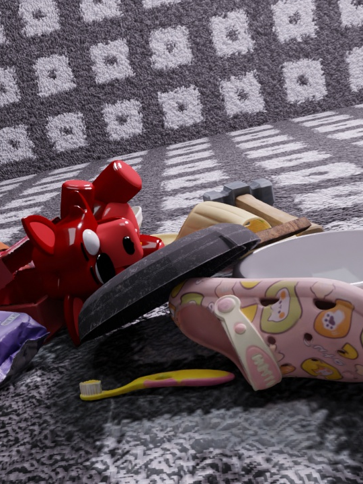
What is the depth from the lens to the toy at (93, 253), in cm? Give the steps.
Edge pixels: (122, 161), (77, 344)
True span across the view ≈ 22.1 cm
Span in pixels = sqrt((122 - 77)^2 + (344 - 161)^2) = 188 px
Focal length ≈ 620 px
Depth = focal length * true span / span in pixels = 620 * 22.1 / 188 = 72.9 cm
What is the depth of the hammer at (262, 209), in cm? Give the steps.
Edge pixels: (214, 190), (322, 230)
True span across the view ≈ 18.2 cm
Span in pixels = sqrt((322 - 214)^2 + (230 - 190)^2) = 115 px
Depth = focal length * true span / span in pixels = 620 * 18.2 / 115 = 98.1 cm
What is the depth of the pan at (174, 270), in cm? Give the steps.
Edge pixels: (79, 339), (306, 218)
True span across the view ≈ 27.5 cm
Span in pixels = sqrt((306 - 79)^2 + (339 - 218)^2) = 257 px
Depth = focal length * true span / span in pixels = 620 * 27.5 / 257 = 66.3 cm
